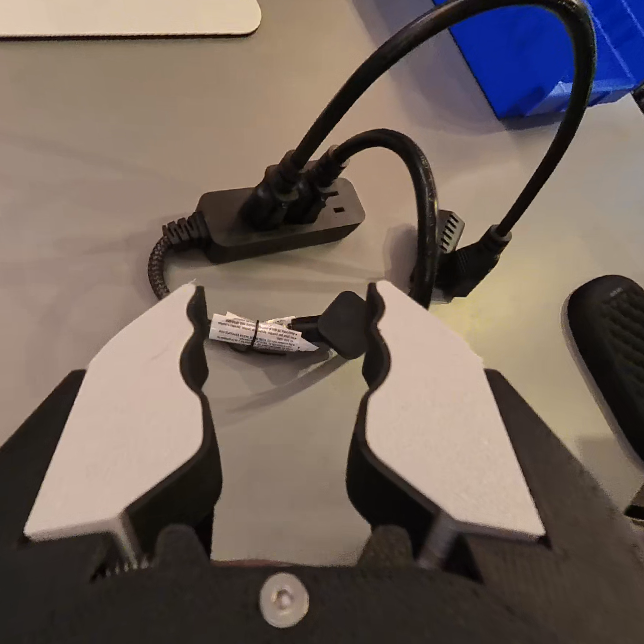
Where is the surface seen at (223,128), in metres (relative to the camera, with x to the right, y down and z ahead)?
(-0.071, -0.136, 0.278)

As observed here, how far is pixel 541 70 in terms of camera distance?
1.317 feet

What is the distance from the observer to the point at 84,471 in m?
0.064

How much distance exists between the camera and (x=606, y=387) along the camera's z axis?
1.309 feet

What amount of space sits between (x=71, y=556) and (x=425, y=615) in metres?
0.048

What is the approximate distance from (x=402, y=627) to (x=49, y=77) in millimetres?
309

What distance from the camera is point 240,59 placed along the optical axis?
0.305 m

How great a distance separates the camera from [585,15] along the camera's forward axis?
0.548 ft

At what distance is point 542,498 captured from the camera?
68 mm

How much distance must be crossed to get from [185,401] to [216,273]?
0.585 feet

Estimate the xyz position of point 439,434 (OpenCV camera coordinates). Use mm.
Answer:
(21, 21, 77)

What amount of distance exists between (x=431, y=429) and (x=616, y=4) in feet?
2.181

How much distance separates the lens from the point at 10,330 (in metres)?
0.179

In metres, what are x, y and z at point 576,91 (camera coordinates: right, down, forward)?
(0.116, -0.107, 0.199)

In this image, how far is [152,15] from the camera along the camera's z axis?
0.270 meters

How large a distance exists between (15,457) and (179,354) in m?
0.036

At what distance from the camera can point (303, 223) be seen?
26.1cm
